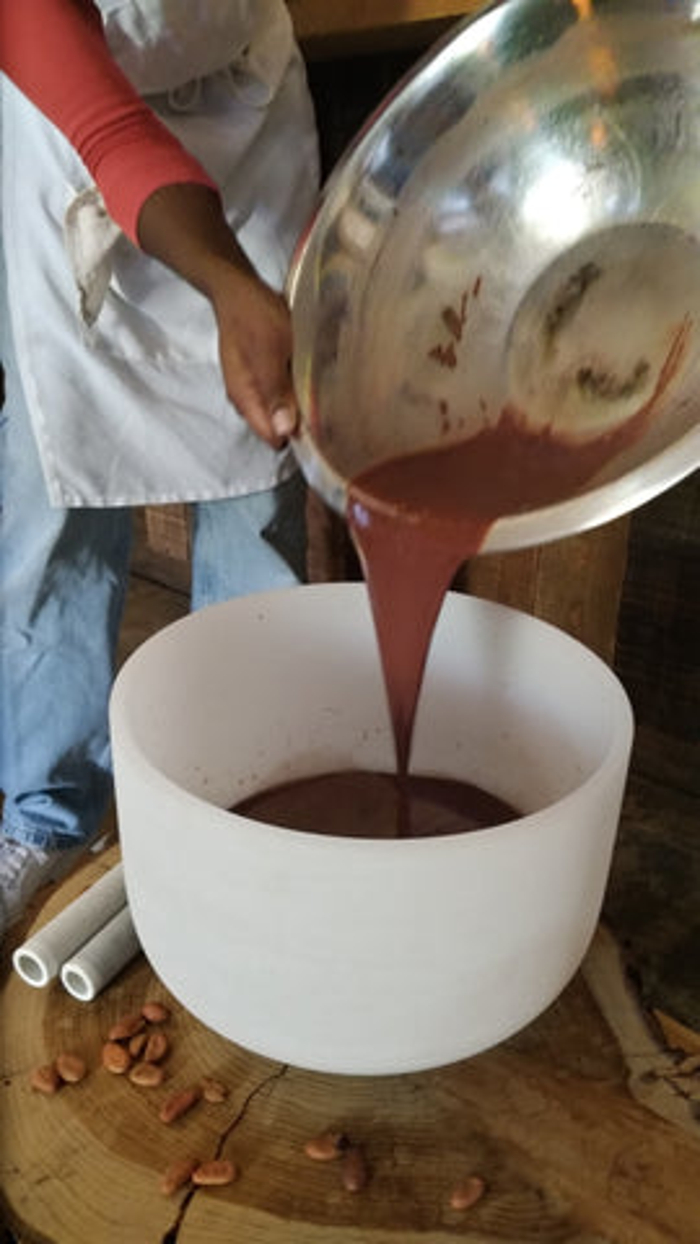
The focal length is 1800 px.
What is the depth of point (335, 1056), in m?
1.00
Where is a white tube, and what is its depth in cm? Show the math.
Pixel: (71, 929)
Edge pixels: (22, 978), (123, 877)
Span in pixels = √((123 - 22)² + (978 - 877)²) = 143 px
Actual span ≈ 9.3 cm
Depth = focal length × actual span / span in pixels = 1800 × 9.3 / 143 = 117.1 cm
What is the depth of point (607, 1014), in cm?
114.1
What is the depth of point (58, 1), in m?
1.21
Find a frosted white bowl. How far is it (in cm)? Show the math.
Pixel: (366, 900)
Edge pixels: (117, 802), (610, 853)
Span in pixels = √((610 - 117)² + (853 - 802)²) = 496 px
Actual span ≈ 27.8 cm
Depth = focal length × actual span / span in pixels = 1800 × 27.8 / 496 = 100.9 cm
